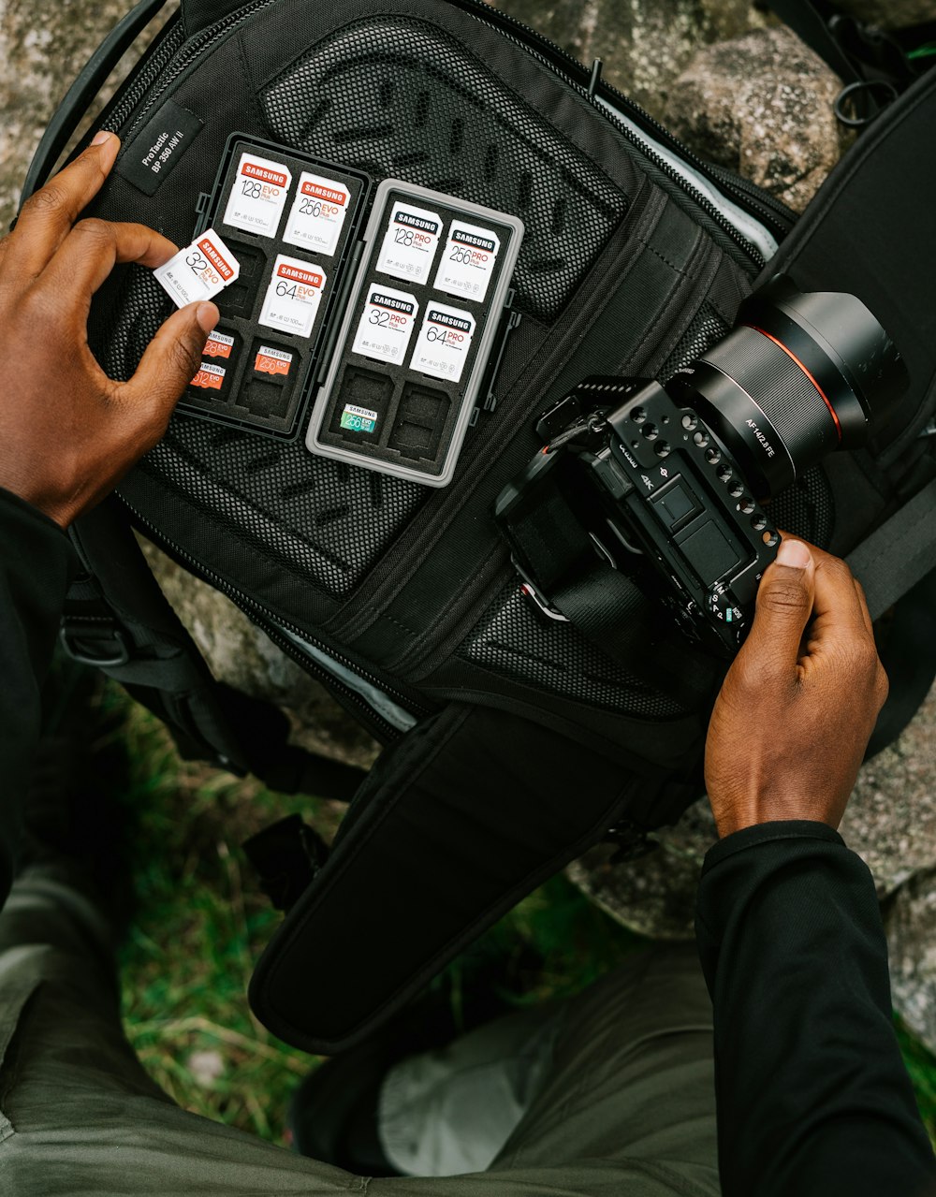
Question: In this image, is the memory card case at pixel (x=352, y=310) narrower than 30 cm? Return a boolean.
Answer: True

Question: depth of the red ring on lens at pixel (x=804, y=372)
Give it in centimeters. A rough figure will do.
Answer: Close to 51 cm.

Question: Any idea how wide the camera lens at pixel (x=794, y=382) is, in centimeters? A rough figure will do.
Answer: Close to 7 cm.

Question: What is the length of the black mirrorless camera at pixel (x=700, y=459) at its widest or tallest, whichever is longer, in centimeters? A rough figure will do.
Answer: Around 17 cm long.

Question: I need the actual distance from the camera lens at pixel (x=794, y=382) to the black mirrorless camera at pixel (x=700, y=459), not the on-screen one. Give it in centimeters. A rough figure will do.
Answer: Approximately 5 cm.

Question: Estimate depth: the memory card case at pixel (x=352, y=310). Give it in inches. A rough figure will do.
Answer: 21 in.

